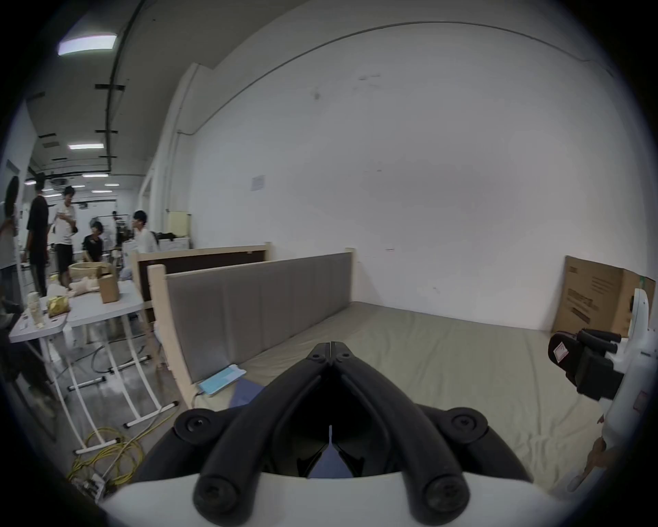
The camera's distance to the point at column 211, row 113 is greater than its distance to the point at column 470, row 322 by 1523 mm.
Judging by eye, the point at column 349, row 386 is 73 mm from the camera.
From where the picture was taken, the point at column 479, row 269 is about 947 mm away.
The distance from the camera to the point at column 411, row 293 is 1191 mm.
